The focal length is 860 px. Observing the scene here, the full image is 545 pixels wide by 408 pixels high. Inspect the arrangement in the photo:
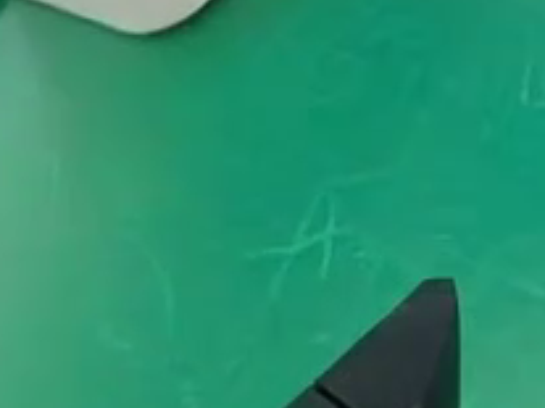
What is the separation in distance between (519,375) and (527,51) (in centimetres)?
10.6

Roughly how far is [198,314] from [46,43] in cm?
16.0

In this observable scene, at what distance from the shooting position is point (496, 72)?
25.4 centimetres

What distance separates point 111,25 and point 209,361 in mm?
151

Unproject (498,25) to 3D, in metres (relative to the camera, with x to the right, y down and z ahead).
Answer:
(0.073, -0.058, 0.265)

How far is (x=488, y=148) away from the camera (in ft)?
0.783

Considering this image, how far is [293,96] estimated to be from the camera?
11.16 inches

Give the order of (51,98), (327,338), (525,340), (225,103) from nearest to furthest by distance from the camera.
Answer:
(525,340) → (327,338) → (225,103) → (51,98)

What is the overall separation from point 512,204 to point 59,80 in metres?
0.189

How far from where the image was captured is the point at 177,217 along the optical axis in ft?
0.898

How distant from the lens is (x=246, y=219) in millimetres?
262

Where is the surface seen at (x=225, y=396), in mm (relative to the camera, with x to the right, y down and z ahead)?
(-11, 50, 229)

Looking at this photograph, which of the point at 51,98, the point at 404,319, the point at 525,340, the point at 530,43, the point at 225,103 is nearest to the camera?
the point at 404,319

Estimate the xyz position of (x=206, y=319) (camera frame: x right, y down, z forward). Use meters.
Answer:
(-0.017, 0.032, 0.246)

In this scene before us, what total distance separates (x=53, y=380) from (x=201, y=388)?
0.047m

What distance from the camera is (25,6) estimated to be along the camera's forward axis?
38.1 centimetres

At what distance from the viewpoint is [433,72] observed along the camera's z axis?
0.264 meters

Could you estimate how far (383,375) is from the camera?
0.077m

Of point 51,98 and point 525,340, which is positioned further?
point 51,98

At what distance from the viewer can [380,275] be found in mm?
230

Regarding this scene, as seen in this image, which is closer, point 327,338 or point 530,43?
point 327,338

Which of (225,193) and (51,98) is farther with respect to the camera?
(51,98)

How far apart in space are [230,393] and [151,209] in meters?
0.074
